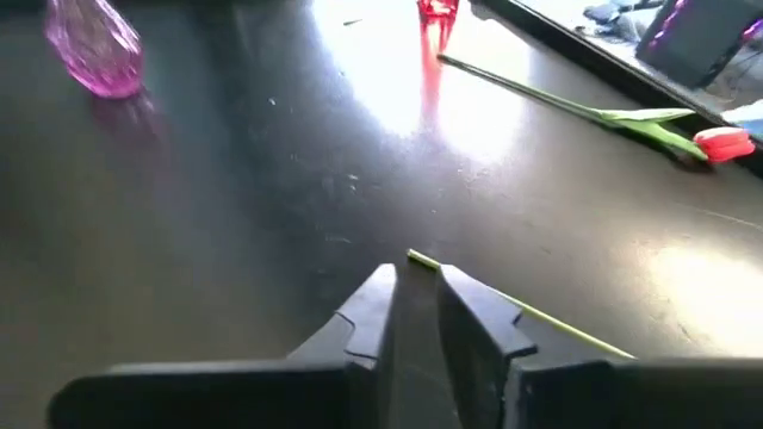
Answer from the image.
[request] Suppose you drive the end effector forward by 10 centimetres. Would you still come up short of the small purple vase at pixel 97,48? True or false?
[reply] true
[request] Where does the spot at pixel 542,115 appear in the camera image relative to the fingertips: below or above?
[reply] above
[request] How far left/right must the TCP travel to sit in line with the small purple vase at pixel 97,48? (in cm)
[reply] 23.7 centimetres to the left
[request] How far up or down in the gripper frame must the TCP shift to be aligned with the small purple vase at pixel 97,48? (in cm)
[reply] 7.4 centimetres up
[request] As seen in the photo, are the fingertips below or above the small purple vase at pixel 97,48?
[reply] below
